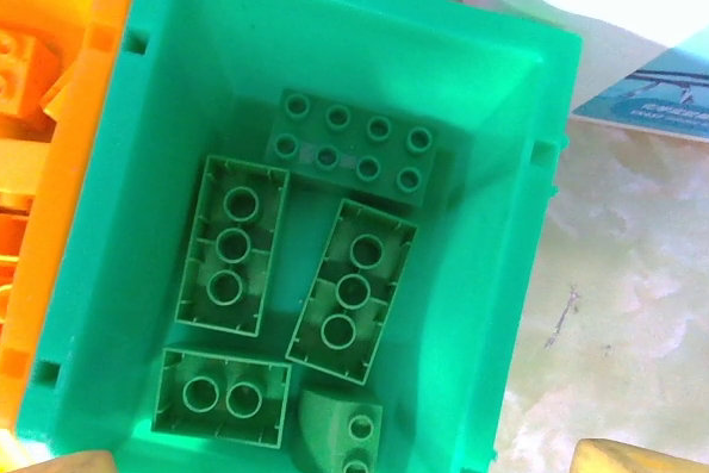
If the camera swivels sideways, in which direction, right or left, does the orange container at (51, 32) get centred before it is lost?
left

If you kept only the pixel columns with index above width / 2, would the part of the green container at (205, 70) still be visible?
no

